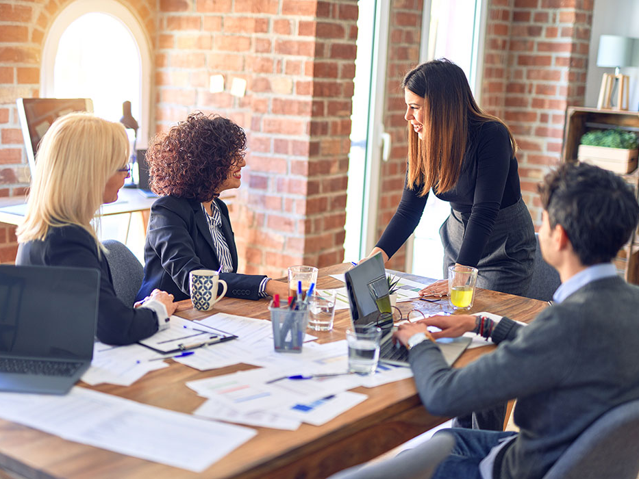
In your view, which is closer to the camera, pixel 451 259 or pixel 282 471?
pixel 282 471

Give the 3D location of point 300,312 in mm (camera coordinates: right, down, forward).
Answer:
(-43, 164, 1668)

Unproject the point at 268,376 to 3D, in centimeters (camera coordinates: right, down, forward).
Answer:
(-11, 28, 152)

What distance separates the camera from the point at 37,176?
169 cm

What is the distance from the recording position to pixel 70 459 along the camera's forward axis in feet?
3.74

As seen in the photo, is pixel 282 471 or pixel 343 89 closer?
pixel 282 471

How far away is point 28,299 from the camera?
151cm

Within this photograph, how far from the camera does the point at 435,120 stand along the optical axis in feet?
7.95

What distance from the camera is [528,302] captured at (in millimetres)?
2288

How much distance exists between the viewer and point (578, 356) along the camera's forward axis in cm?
130

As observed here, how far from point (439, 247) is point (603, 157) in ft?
4.03

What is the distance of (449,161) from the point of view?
2.45 m

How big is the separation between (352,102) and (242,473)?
2742mm

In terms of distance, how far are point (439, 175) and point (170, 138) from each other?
89 centimetres

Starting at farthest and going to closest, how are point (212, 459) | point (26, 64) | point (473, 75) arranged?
point (473, 75)
point (26, 64)
point (212, 459)

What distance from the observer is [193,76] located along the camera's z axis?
379 centimetres

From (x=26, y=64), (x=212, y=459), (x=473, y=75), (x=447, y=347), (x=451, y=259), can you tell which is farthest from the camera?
(x=473, y=75)

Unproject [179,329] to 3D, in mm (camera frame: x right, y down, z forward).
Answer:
(-338, 218, 1794)

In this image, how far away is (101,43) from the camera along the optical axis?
11.9 feet

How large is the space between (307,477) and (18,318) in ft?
2.25

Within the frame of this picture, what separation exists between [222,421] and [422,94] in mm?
1464

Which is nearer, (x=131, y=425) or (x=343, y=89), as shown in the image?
(x=131, y=425)

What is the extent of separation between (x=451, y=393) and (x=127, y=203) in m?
2.04
